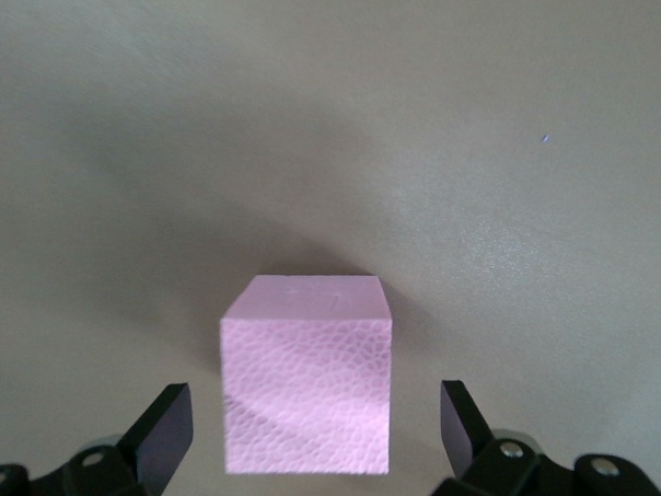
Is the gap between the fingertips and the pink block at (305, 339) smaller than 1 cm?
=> No
